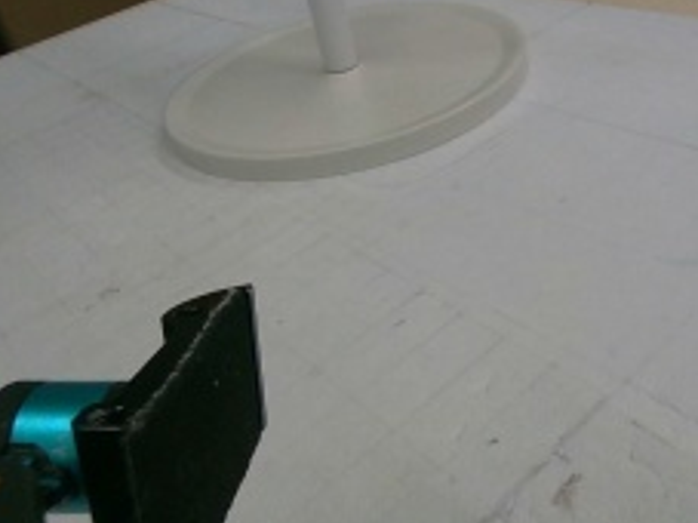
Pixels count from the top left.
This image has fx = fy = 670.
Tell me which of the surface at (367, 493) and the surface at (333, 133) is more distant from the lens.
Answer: That would be the surface at (333, 133).
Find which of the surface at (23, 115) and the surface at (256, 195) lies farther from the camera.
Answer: the surface at (23, 115)
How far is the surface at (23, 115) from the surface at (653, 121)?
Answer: Roughly 15.9 in in a straight line.
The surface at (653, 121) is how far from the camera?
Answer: Depth: 11.4 in.
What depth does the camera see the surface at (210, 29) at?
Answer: It's about 21.7 in away.
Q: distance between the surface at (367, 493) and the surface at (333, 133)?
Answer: Around 7.7 in, point to point.
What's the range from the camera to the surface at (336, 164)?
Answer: That's 12.3 in.
